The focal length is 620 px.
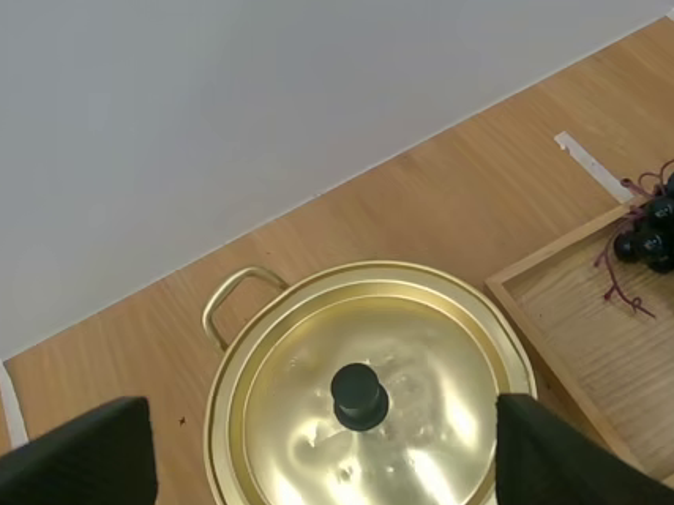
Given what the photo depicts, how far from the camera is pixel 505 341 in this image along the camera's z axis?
311mm

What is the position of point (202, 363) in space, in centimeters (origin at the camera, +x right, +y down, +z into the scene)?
(-9.2, 7.7, 43.2)

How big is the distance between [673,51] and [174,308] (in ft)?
1.484

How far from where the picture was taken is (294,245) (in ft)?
1.540

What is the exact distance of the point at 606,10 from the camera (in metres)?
0.480

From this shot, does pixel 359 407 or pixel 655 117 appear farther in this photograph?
pixel 655 117

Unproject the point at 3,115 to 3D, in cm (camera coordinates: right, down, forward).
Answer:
(-17.4, -7.1, 33.6)

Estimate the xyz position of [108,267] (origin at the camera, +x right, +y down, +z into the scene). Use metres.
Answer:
(-0.162, 0.011, 0.450)

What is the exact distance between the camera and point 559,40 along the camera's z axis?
18.93 inches

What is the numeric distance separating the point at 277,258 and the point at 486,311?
19.3cm

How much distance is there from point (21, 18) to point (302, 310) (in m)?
0.199

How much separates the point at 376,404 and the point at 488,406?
5.6 cm

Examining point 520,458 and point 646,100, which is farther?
point 646,100

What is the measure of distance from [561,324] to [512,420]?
0.294 meters

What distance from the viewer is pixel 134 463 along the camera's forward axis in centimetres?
11.1

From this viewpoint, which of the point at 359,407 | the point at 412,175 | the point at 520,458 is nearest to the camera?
the point at 520,458

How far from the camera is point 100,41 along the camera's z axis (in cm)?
32.9

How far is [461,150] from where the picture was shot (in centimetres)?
48.3

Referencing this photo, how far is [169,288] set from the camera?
1.555 ft

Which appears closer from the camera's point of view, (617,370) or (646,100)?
(617,370)

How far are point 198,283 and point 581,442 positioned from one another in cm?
40.8

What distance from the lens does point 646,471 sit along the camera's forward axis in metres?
0.318

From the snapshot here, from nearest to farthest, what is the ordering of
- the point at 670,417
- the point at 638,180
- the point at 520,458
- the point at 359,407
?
the point at 520,458
the point at 359,407
the point at 670,417
the point at 638,180
